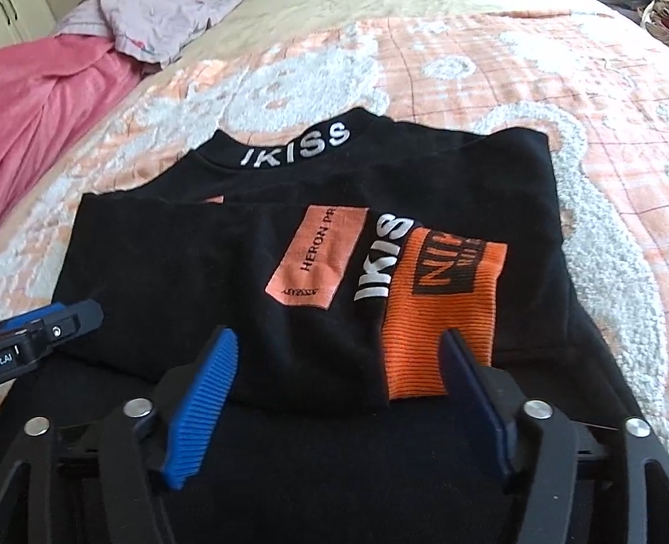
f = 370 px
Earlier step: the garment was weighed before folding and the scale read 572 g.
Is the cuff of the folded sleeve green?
No, it isn't.
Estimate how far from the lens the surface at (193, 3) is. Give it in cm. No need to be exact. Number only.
86
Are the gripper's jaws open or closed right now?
They're open.
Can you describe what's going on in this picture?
A black long-sleeved top with white lettering on its collar is laid out on a bed, with a sleeve folded across it showing an orange cuff. The bedding is peach and white, and pink and pale lilac fabrics lie at the upper left. Black gripper parts with blue ridged pads reach in from the bottom and left edges.
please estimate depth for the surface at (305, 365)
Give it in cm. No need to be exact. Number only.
17
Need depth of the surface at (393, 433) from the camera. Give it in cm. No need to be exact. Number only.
15
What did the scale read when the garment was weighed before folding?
The scale read 572 g.
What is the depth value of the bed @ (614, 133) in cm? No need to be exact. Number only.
23
